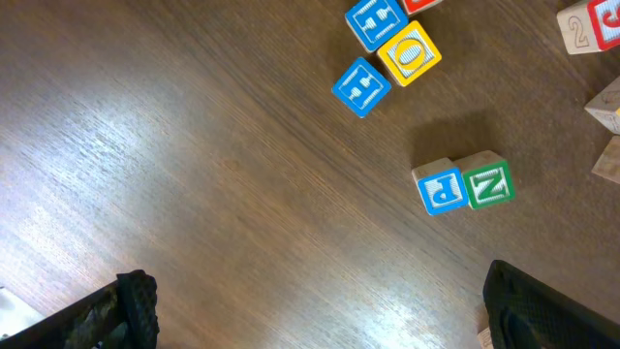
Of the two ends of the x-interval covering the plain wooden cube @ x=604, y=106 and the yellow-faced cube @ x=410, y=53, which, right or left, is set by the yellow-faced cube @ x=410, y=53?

Left.

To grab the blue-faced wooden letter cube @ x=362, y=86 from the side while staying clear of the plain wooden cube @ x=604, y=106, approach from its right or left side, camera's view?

Left.

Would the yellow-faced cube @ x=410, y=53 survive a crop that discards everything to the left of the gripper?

Yes.

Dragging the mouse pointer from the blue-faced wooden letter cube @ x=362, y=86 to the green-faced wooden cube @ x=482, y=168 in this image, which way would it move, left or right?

Right.

